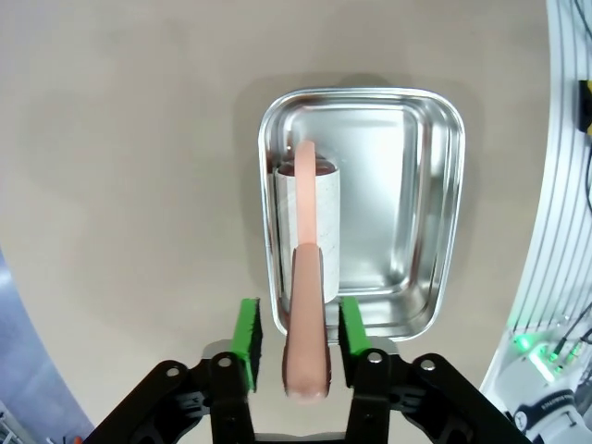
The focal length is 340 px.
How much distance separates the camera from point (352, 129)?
0.241m

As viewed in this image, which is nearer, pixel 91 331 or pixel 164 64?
pixel 164 64

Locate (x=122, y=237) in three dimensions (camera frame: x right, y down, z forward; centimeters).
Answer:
(-16.1, 0.9, 28.6)

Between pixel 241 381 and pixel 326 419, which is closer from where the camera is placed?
pixel 241 381

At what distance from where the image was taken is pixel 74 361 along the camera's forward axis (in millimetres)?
366

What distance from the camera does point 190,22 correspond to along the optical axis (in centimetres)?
21.4

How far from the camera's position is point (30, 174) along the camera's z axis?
26.4 cm

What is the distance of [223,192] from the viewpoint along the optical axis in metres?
0.267

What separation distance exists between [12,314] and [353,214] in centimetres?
226.8

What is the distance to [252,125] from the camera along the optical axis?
245 mm

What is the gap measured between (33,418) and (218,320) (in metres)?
3.303

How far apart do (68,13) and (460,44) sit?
331 mm

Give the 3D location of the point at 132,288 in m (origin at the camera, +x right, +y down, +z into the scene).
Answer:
(-0.163, 0.061, 0.308)

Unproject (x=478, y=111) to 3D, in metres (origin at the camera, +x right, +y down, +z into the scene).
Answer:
(0.147, -0.093, 0.231)

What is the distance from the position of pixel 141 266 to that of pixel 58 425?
119.44 inches

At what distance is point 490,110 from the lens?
0.230 m

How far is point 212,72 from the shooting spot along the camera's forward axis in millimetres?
229

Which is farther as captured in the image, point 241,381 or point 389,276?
point 389,276

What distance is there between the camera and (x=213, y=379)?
0.302ft

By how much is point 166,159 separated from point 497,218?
0.291 m

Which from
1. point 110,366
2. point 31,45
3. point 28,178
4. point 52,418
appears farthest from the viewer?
point 52,418

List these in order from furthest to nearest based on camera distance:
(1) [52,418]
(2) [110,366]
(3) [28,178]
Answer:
(1) [52,418] → (2) [110,366] → (3) [28,178]

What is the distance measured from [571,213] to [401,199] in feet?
1.260
